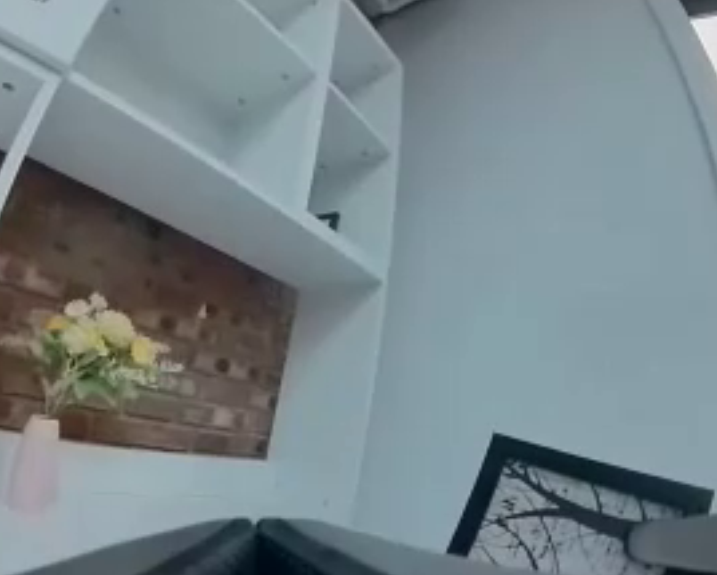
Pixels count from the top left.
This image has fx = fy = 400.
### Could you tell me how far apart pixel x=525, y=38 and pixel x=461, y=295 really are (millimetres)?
930

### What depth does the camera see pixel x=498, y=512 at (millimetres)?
256

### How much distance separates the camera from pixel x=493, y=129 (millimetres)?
1234

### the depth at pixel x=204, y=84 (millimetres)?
739

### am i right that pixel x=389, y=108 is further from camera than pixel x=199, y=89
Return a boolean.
true

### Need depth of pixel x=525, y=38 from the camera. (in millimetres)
1277

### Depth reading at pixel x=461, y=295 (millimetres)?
1115

